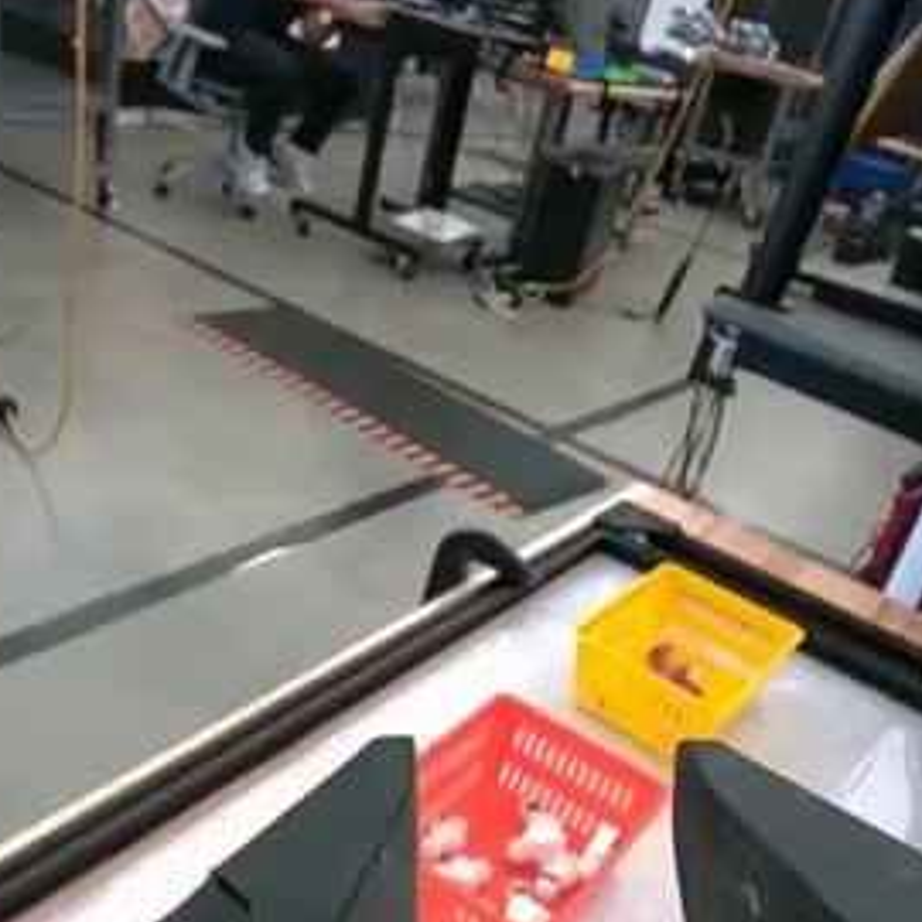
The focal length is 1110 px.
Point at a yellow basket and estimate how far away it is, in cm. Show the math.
Pixel: (725, 636)
Edges: (615, 600), (736, 710)
Size in pixels = √((736 - 615)² + (710 - 600)²) = 164 px
True size ≈ 11.6 cm
Depth = focal length × true size / size in pixels = 1110 × 11.6 / 164 = 78.5 cm
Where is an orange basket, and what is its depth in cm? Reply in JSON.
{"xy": [513, 766], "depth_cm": 63.4}
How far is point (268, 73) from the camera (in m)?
4.492
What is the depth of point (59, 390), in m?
2.964
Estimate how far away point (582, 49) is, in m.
4.983
